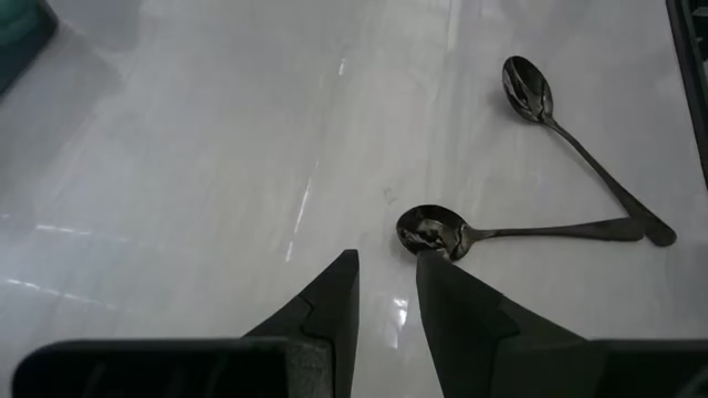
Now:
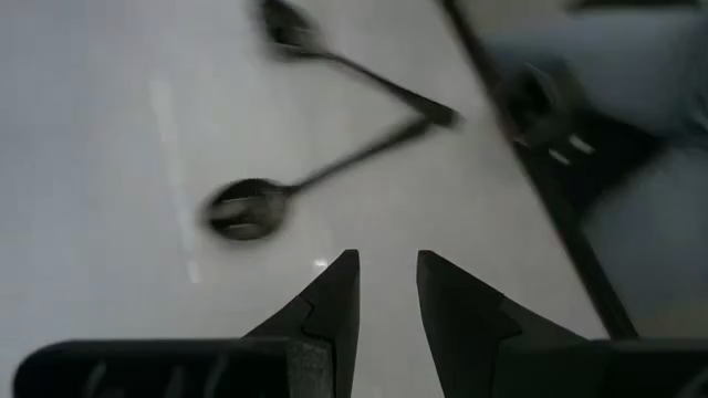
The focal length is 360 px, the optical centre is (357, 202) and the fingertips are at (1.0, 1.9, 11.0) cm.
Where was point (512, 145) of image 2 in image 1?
out of view
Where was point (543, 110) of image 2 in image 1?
out of view
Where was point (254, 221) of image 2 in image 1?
[446, 248]
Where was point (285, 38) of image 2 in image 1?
[519, 98]
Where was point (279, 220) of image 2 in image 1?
[461, 255]
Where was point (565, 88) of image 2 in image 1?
out of view
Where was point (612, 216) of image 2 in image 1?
out of view
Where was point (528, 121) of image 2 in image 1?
out of view
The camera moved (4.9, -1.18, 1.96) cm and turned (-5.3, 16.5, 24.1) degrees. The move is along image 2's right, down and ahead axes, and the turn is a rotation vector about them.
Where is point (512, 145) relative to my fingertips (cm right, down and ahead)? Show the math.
Same point in image 1: out of view, so can't triangulate
Estimated depth ≈ 26.8 cm
Right of the camera ≈ 11.7 cm
Down from the camera ≈ -4.3 cm
Offset = (right, down, depth) − fingertips = (11.7, -4.3, 26.8) − (1.0, 1.9, 11.0) = (10.7, -6.2, 15.8) cm
Between the fingers? no
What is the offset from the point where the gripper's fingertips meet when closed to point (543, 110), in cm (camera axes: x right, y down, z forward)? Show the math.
Same point in image 1: out of view, so can't triangulate
Estimated depth ≈ 24.2 cm
Right of the camera ≈ 12.7 cm
Down from the camera ≈ -6.3 cm
Offset = (right, down, depth) − fingertips = (12.7, -6.3, 24.2) − (1.0, 1.9, 11.0) = (11.7, -8.2, 13.2) cm
Between the fingers? no
